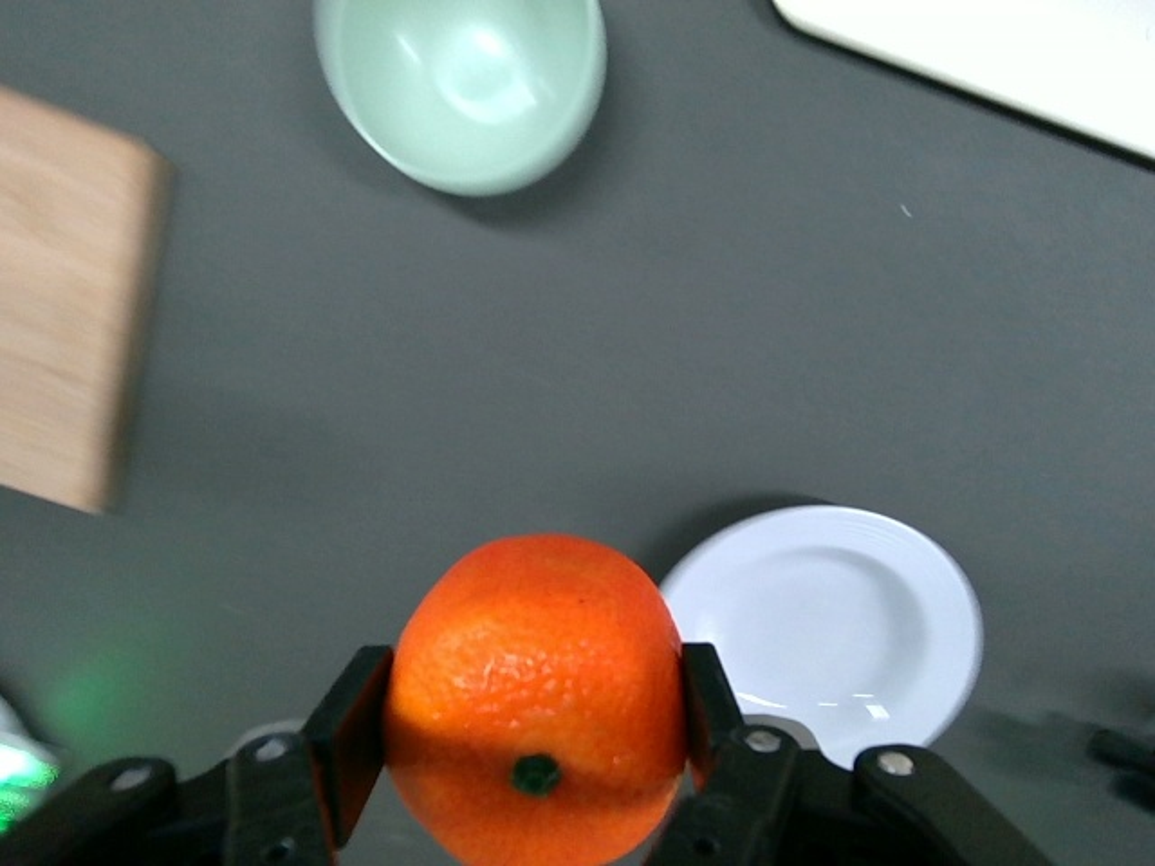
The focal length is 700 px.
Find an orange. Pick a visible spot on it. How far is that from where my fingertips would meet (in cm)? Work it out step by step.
Where the fingertips would meet: pixel (539, 705), depth ≈ 16.4 cm
Orange: pixel (538, 695), depth ≈ 12.6 cm
Forward = object depth - fingertip depth = 12.6 - 16.4 = -3.8 cm
Right of the fingertips ≈ 0.2 cm
Down from the fingertips ≈ -1.6 cm
Distance = sqrt(forward^2 + right^2 + down^2) = sqrt((-3.8)^2 + 0.2^2 + (-1.6)^2) = 4.1 cm
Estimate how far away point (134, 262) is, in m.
0.414
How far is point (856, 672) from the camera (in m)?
0.490
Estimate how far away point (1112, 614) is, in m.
0.481
